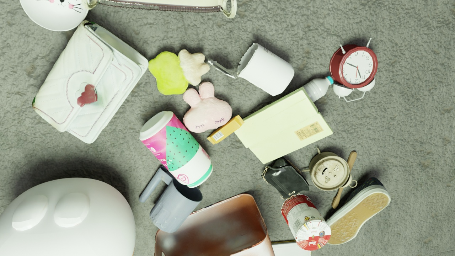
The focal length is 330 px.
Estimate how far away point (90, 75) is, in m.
0.572
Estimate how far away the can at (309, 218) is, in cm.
81.7
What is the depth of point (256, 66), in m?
0.630
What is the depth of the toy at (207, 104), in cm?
70.5
